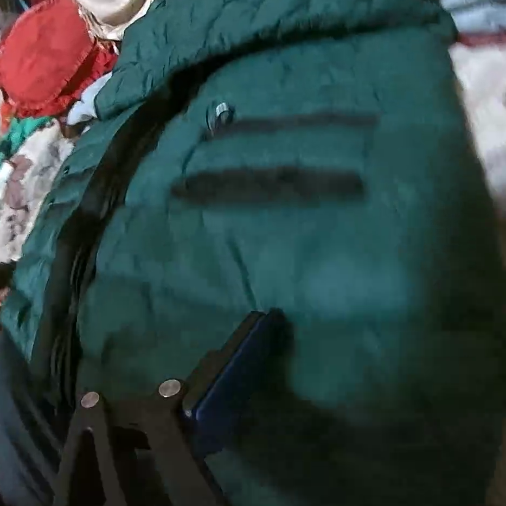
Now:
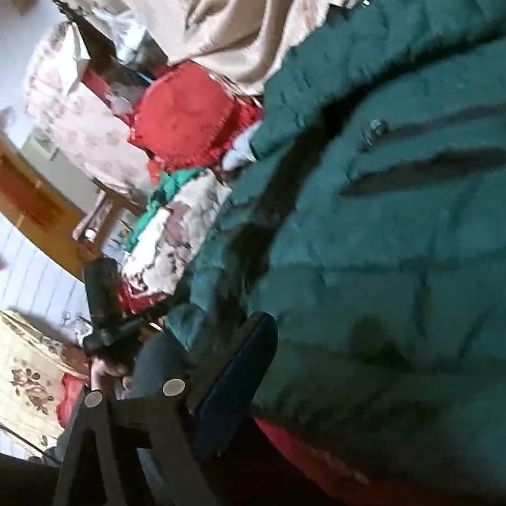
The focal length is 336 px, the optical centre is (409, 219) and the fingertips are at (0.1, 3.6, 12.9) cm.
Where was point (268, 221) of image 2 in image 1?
[97, 210]
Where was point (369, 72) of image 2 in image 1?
[229, 41]
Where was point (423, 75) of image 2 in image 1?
[287, 57]
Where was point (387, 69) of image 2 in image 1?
[249, 41]
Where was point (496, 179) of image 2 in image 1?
[350, 221]
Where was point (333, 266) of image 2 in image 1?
[159, 291]
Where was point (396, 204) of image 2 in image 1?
[232, 225]
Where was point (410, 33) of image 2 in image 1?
[286, 6]
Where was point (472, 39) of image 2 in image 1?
[350, 27]
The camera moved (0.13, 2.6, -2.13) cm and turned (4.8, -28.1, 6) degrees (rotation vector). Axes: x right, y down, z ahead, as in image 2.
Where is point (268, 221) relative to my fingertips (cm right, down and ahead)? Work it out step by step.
Same point in image 1: (97, 210)
Lens distortion: too large to triangulate
Depth ≈ 26.1 cm
Right of the camera ≈ -11.8 cm
Down from the camera ≈ 0.1 cm
From the fingertips = (right, down, depth) - fingertips = (-11.8, 0.1, 26.1) - (0.1, 3.6, 12.9) = (-11.9, -3.5, 13.2) cm
Would closing now pinch that exact spot? no
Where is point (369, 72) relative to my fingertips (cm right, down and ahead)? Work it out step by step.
Same point in image 1: (229, 41)
Lens distortion: too large to triangulate
Depth ≈ 30.4 cm
Right of the camera ≈ -4.0 cm
Down from the camera ≈ -14.4 cm
From the fingertips = (right, down, depth) - fingertips = (-4.0, -14.4, 30.4) - (0.1, 3.6, 12.9) = (-4.1, -18.0, 17.5) cm
Would closing now pinch that exact spot? no
